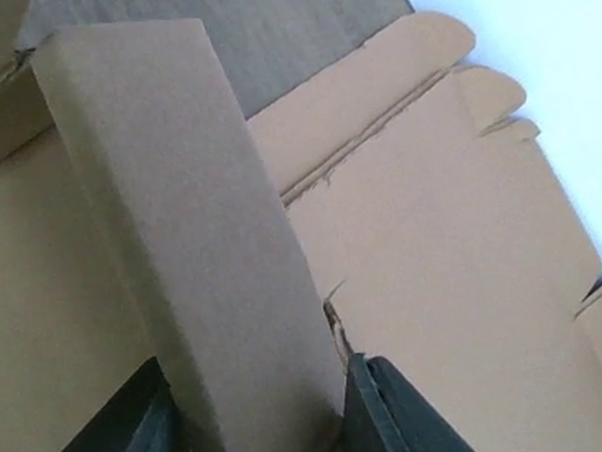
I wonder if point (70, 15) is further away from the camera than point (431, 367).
no

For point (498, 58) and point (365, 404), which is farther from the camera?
point (498, 58)

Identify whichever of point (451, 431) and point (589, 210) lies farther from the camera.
point (589, 210)

